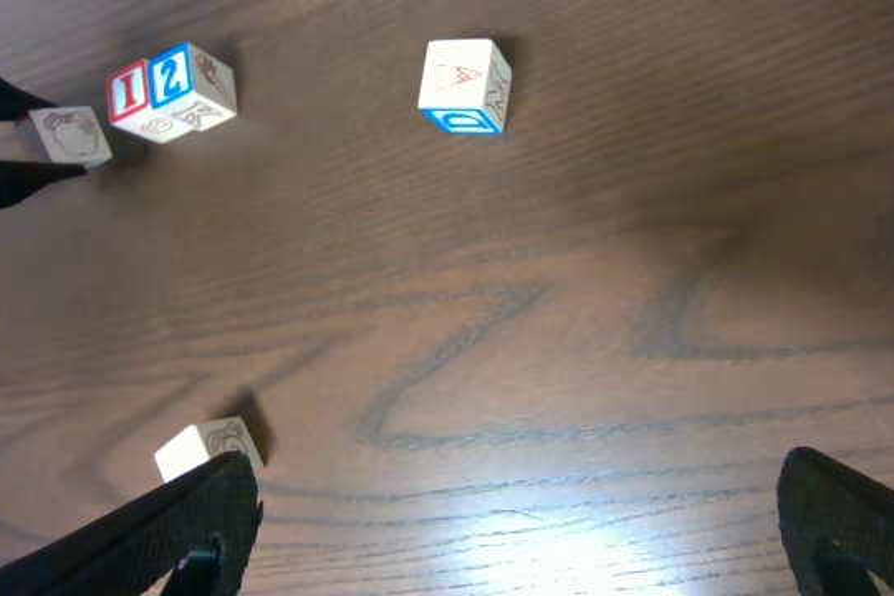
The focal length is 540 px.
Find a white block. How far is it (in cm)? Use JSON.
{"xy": [466, 88], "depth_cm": 22.3}
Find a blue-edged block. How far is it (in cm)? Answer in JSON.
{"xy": [457, 121], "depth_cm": 23.8}
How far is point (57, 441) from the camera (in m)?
0.32
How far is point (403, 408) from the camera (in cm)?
25.0
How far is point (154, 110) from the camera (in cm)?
28.0
